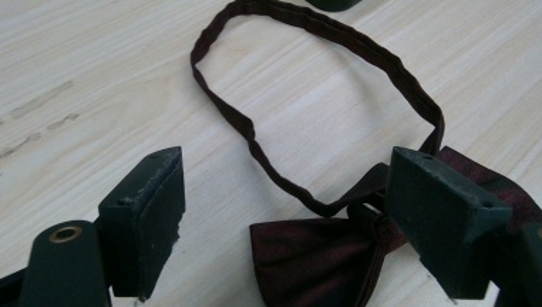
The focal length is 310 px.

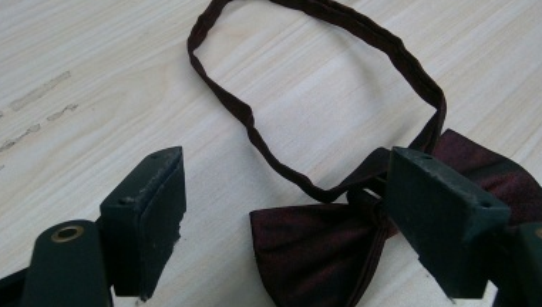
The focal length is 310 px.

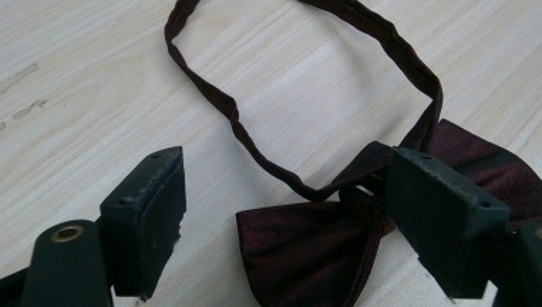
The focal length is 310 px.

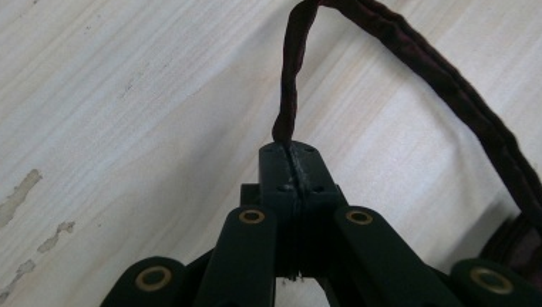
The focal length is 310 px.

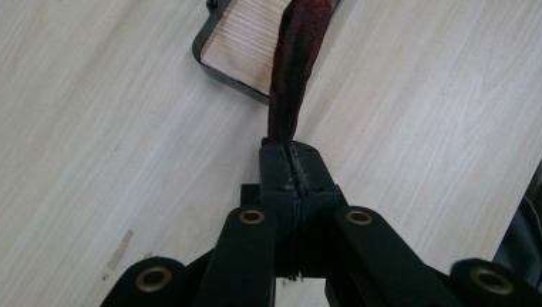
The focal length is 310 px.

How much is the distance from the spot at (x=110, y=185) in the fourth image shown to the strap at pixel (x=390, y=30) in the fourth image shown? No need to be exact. Approximately 152 millimetres.
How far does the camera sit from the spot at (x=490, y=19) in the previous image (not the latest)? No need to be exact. Approximately 163 millimetres.
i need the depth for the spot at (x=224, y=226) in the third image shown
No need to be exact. Approximately 136 millimetres.
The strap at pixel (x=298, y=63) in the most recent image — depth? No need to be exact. Approximately 127 millimetres.
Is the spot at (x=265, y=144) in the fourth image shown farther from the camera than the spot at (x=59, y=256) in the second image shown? Yes.
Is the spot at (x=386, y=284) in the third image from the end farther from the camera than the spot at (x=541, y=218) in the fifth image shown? No.
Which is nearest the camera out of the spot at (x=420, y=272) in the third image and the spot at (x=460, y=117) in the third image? The spot at (x=420, y=272) in the third image.
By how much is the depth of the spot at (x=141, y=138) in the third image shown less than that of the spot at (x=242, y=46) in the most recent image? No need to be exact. 140 millimetres.
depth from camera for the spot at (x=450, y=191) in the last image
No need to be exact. Approximately 282 millimetres.
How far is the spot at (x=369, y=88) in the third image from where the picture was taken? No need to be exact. Approximately 164 millimetres.
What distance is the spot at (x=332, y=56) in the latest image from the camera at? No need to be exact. Approximately 299 millimetres.
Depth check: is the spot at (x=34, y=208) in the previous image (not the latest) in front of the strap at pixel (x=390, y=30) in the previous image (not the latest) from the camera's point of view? Yes.
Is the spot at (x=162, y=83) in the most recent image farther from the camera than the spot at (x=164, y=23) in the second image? Yes.
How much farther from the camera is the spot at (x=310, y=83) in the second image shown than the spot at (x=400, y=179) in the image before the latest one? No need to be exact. 27 millimetres.
